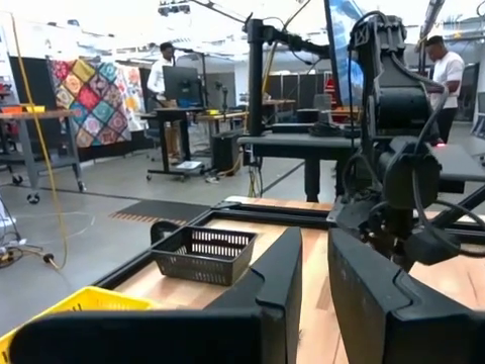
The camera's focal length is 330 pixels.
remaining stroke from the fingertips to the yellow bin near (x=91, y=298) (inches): 9.5
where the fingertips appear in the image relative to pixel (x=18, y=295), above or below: above
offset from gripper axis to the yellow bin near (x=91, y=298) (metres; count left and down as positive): 0.259, 0.222
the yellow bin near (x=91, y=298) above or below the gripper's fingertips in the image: below
